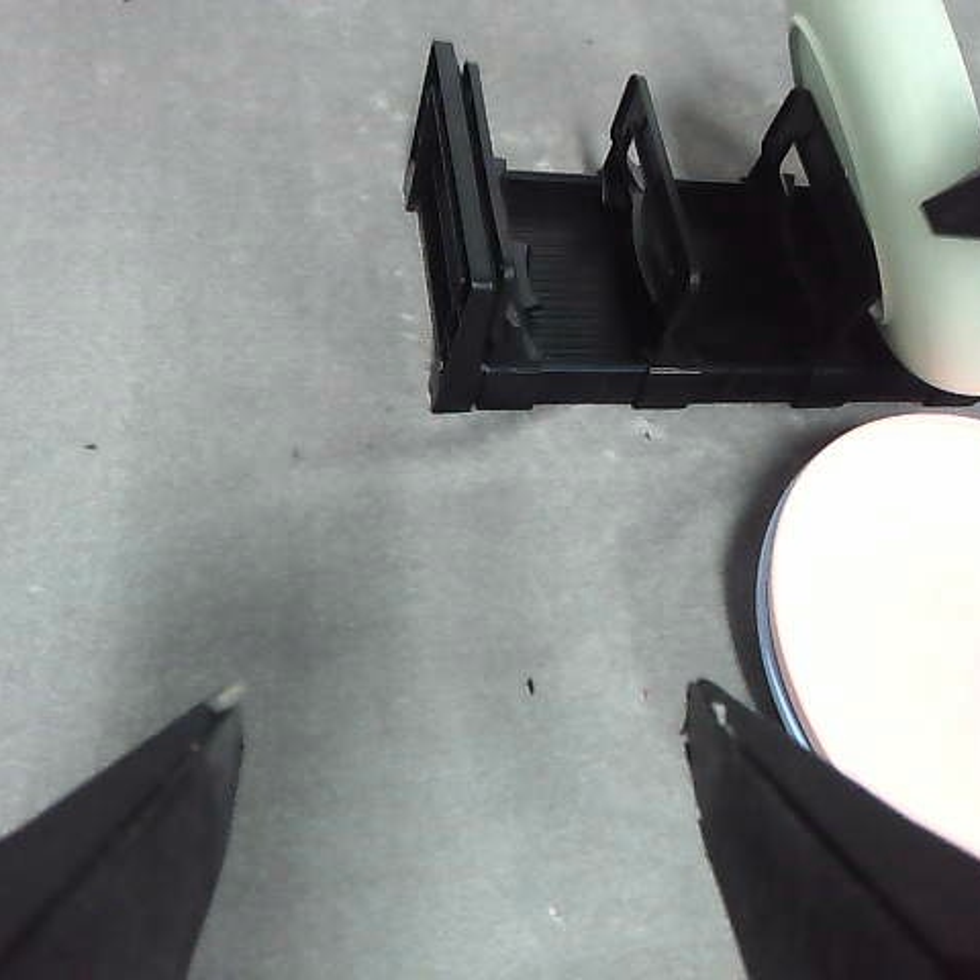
Q: What's the straight-line gap from fingertip to the pink plate seen at (x=942, y=615)? Reply in plain English.
A: Distance from the fingertips to the pink plate seen at (x=942, y=615): 12.3 inches.
Q: Move the jaws to point at the rack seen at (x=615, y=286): how far each way? Answer in a sentence.
A: Aiming the tool tip at the rack without moving forward requires 2.6 inches to the right and 0.5 inches up.
Q: Based on this wrist cam shot, is the green plate seen at (x=911, y=184) left of where the TCP is now?
A: nope
Q: Up or down in the image to point at the green plate seen at (x=911, y=184)? Answer in a sentence.
A: To face the green plate seen at (x=911, y=184) head-on, the arm should shift in its camera frame up.
Q: After going 30 inches forward, am I still short of the rack?
A: nope
Q: How far does the green plate seen at (x=911, y=184) lie from the point of view of this shot? Answer in a sentence.
A: In camera coordinates, the green plate seen at (x=911, y=184) has a depth of 11.4 inches.
